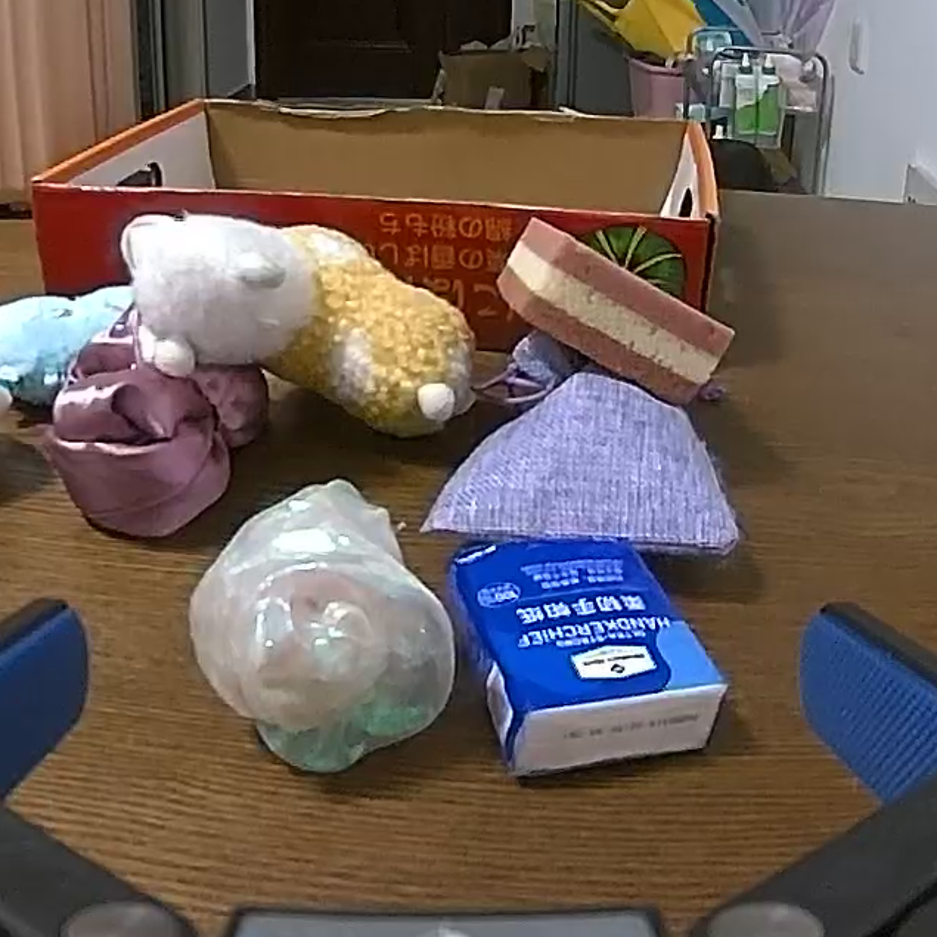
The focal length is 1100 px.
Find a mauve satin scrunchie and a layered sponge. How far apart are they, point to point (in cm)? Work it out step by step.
Mauve satin scrunchie: pixel (145, 440), depth: about 34.7 cm
Layered sponge: pixel (617, 307), depth: about 37.0 cm
Difference across the image: about 16.1 cm
Depth difference = 37.0 - 34.7 = 2.3 cm
Distance = sqrt(difference across the image^2 + depth difference^2) = sqrt(16.1^2 + 2.3^2) = 16.3 cm
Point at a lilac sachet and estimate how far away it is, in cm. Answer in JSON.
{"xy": [595, 462], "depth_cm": 34.2}
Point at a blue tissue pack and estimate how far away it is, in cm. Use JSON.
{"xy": [595, 654], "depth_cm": 26.5}
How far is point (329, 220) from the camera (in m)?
0.490
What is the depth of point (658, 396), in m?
0.377
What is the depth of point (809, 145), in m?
2.149
